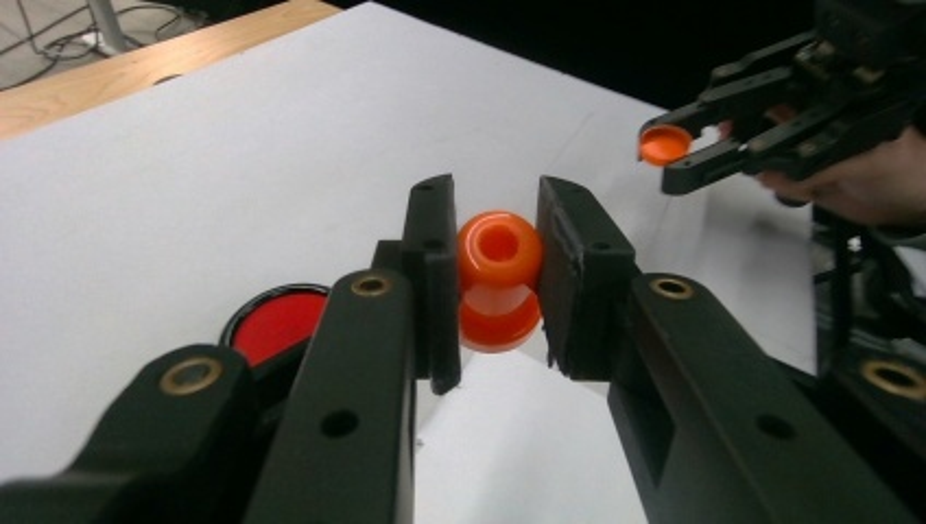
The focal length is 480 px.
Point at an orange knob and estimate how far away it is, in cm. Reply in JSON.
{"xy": [499, 247], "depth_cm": 10.4}
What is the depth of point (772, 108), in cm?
28.0
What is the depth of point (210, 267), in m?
0.253
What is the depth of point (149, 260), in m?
0.250
